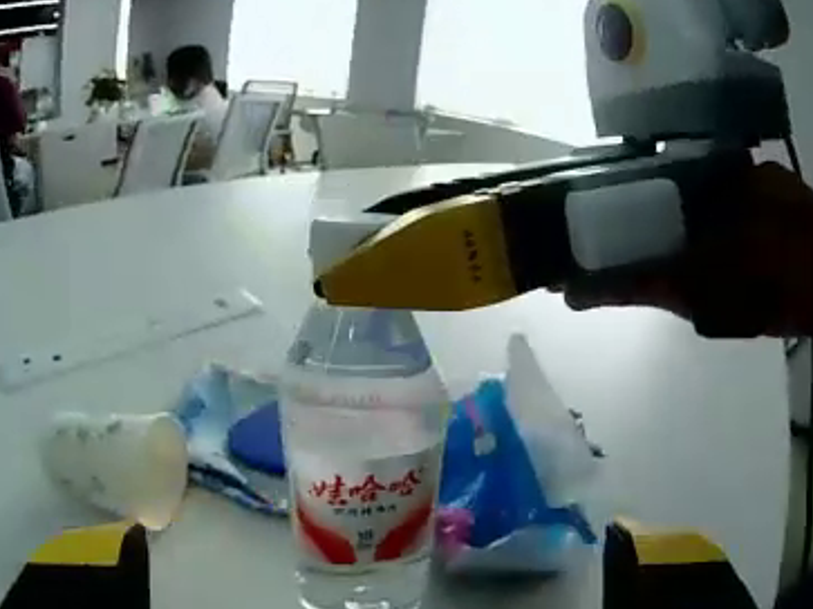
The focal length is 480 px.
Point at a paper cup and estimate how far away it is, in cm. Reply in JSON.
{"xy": [119, 460], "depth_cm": 23.8}
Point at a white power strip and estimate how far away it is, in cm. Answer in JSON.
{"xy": [34, 366], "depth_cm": 36.4}
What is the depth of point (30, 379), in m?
0.34
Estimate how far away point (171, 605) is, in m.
0.21
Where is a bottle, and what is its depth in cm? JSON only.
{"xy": [363, 392], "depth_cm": 13.8}
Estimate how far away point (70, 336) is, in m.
0.41
